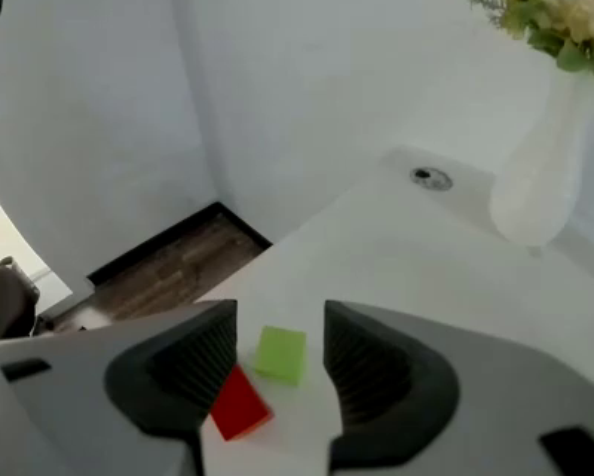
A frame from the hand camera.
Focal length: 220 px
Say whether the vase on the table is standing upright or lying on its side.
The vase is standing upright.
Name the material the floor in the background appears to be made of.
Wood or wood-look planks
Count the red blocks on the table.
One red block
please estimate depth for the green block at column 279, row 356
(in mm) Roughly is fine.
144 mm.
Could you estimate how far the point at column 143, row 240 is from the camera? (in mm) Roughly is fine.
1152 mm.
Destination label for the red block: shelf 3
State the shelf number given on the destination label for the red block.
The red block should go to shelf 3.
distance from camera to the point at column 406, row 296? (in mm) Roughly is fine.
199 mm.
